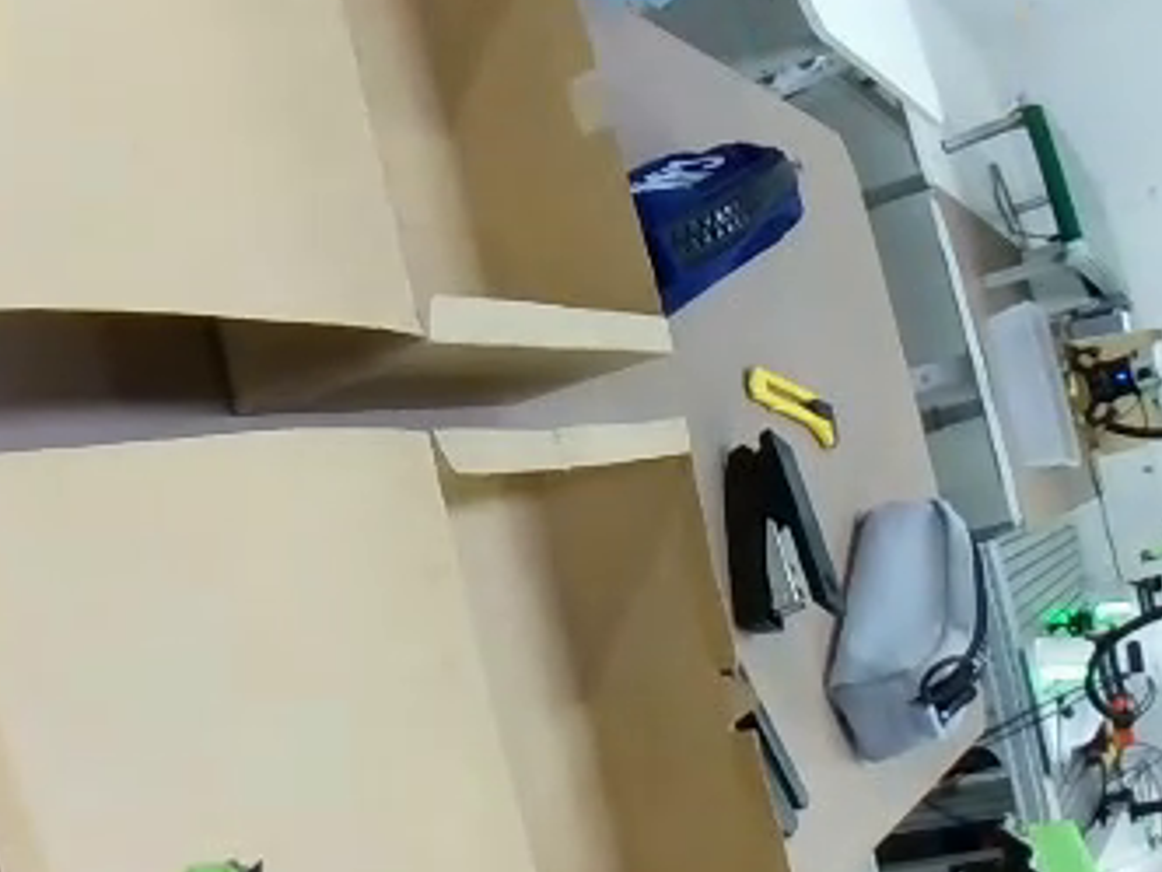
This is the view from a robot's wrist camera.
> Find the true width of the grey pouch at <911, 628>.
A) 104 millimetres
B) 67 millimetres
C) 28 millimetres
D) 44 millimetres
A)
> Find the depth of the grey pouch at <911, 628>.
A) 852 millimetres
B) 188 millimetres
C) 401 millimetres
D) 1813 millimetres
A)
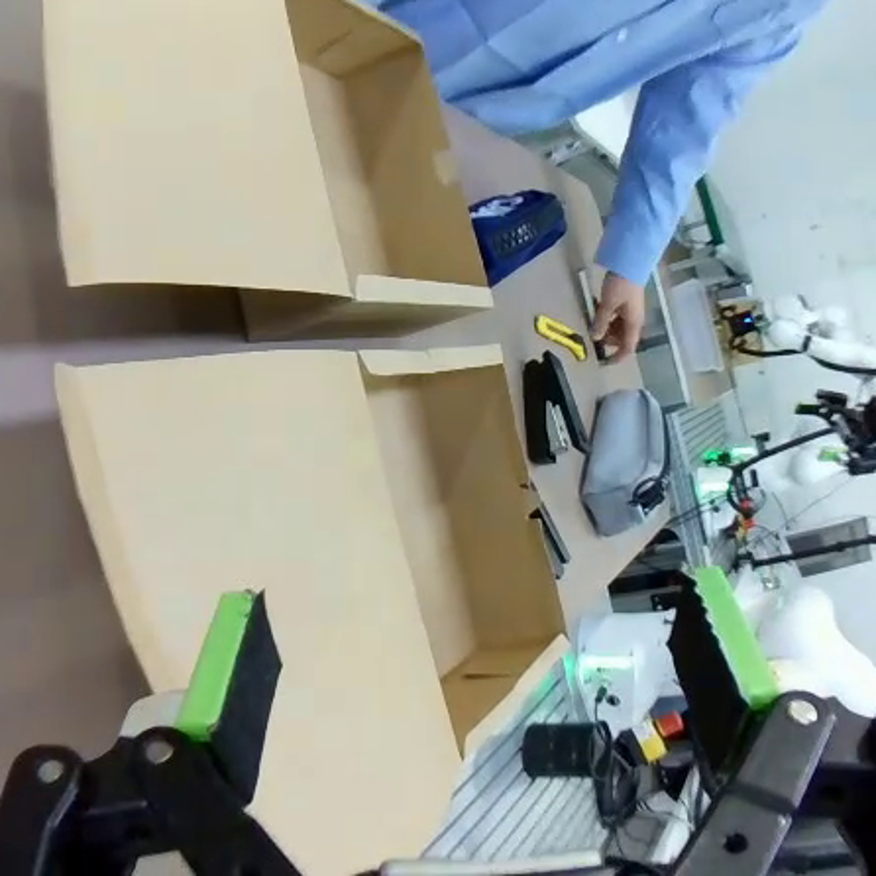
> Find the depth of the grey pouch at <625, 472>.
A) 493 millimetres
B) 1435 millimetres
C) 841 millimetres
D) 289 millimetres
C)
